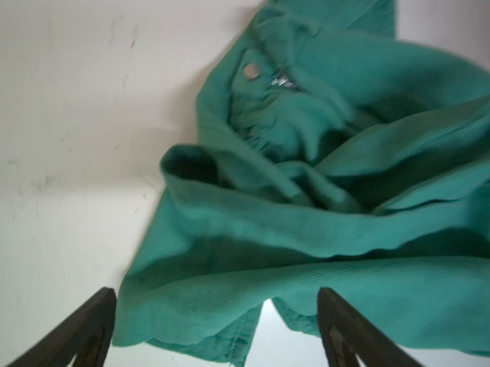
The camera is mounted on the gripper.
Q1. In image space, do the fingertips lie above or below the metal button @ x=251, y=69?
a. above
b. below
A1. b.

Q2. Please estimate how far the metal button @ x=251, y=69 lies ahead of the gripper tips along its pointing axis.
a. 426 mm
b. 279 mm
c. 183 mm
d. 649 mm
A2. c.

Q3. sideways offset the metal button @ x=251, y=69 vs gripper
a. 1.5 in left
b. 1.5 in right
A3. b.

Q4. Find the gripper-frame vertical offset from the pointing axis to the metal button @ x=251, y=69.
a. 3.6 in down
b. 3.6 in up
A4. b.

